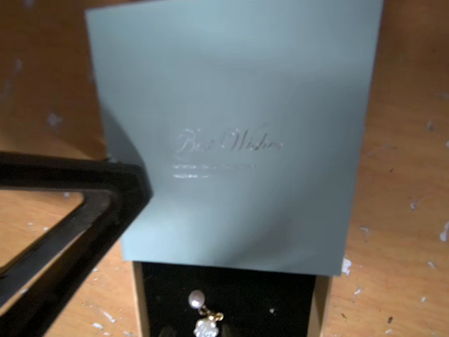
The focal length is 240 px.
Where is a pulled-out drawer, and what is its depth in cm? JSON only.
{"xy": [317, 324], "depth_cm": 10.9}
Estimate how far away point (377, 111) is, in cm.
10.3
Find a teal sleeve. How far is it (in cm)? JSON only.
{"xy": [235, 138], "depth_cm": 8.4}
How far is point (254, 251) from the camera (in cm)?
9.5
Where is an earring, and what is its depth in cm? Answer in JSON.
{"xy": [203, 323], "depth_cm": 12.6}
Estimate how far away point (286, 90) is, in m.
0.077
